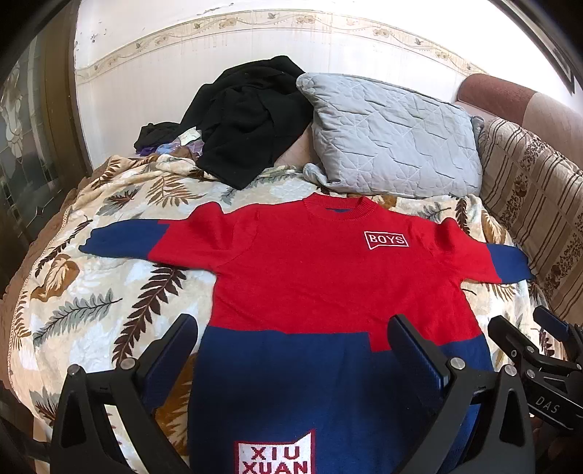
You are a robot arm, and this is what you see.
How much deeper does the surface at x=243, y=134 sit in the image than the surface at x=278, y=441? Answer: 351 mm.
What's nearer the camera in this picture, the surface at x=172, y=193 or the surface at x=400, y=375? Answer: The surface at x=400, y=375 is the nearer one.
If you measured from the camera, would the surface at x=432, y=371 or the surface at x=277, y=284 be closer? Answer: I'd say the surface at x=432, y=371.
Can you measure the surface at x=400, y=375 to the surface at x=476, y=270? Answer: About 289 mm apart.
